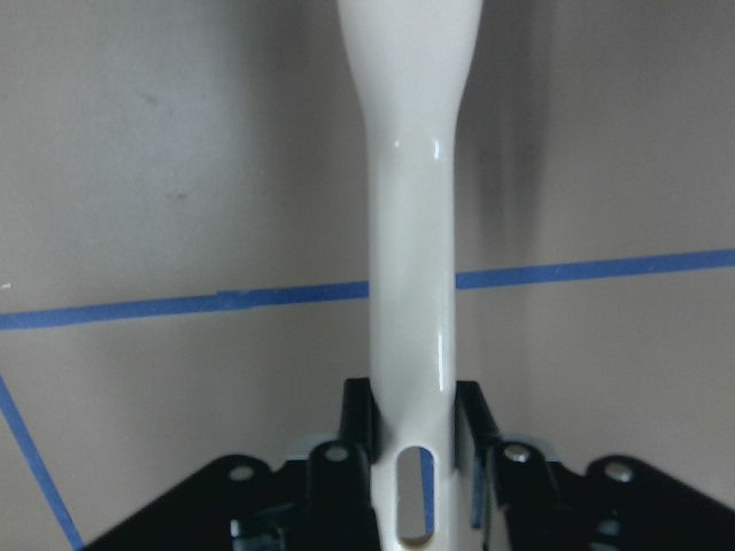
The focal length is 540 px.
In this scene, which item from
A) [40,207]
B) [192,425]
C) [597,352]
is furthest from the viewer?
[192,425]

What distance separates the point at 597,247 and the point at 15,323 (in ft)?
0.998

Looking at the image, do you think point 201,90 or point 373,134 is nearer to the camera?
point 373,134

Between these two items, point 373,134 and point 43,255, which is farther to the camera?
point 43,255

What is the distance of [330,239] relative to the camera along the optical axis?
264mm

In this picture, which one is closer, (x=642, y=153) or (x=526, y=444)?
(x=526, y=444)

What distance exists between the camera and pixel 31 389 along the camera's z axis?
303 mm

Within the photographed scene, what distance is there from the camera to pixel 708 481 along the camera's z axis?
0.335m

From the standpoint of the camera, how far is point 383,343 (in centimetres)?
14.5

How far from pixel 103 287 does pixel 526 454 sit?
24.0 cm

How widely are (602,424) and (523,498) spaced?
0.816ft

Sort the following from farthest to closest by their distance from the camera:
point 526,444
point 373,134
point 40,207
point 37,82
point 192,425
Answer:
point 192,425, point 40,207, point 37,82, point 373,134, point 526,444

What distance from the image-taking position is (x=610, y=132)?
242mm

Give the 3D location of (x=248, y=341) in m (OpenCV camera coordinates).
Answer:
(-0.069, 0.036, 0.289)

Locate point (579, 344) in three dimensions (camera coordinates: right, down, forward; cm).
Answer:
(11.0, 3.8, 29.1)

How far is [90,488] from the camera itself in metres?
0.337

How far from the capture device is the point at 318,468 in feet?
0.334

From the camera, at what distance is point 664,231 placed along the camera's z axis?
0.861 ft

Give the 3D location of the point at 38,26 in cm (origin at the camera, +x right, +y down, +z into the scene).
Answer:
(-14.1, -10.3, 22.2)

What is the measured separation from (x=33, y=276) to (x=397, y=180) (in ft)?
0.735

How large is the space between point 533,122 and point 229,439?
0.242 meters

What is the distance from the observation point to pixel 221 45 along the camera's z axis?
22.6cm

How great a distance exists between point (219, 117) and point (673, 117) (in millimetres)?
202
